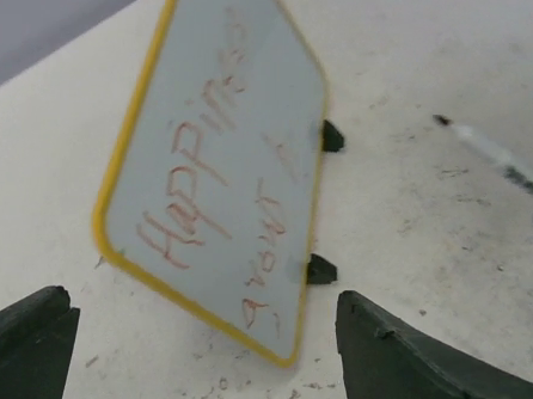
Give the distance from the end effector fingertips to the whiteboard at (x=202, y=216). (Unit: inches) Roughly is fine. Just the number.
7
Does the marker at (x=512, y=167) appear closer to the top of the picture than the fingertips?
yes
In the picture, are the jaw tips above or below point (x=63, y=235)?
below
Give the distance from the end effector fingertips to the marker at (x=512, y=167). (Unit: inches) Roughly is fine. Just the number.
6
